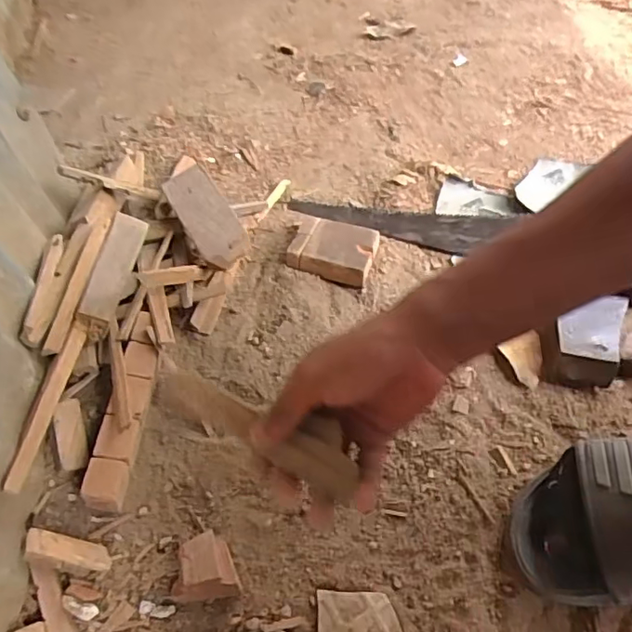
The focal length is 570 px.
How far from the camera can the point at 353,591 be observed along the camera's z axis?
0.434m

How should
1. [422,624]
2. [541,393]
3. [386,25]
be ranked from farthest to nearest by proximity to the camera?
[386,25], [541,393], [422,624]

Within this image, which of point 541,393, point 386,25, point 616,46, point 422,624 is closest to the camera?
point 422,624

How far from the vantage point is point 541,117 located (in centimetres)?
79.3

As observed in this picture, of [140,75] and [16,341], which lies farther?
[140,75]

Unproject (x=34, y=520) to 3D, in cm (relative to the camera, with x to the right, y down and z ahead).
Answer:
(-23.6, 17.2, 47.5)

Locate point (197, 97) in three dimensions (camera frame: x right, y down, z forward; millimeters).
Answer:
(-189, -350, 905)

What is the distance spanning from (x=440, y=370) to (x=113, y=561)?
1.027 ft

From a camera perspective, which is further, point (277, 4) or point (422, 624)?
point (277, 4)

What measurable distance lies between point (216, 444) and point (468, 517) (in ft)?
0.756

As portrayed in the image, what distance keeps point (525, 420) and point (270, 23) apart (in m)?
0.876

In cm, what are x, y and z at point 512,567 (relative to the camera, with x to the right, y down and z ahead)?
(15.3, 19.5, 43.9)

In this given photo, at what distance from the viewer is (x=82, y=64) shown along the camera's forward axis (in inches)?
39.04

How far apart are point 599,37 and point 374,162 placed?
47.6 cm

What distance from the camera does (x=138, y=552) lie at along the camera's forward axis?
1.501 feet

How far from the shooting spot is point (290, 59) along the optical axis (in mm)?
971

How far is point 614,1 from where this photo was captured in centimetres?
98.5

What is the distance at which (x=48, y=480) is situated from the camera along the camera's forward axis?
492 millimetres

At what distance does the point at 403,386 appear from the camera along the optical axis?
318 mm

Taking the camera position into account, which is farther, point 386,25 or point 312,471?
point 386,25

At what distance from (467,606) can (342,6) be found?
3.397 ft

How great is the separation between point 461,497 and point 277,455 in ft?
0.680

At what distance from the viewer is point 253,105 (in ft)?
2.867
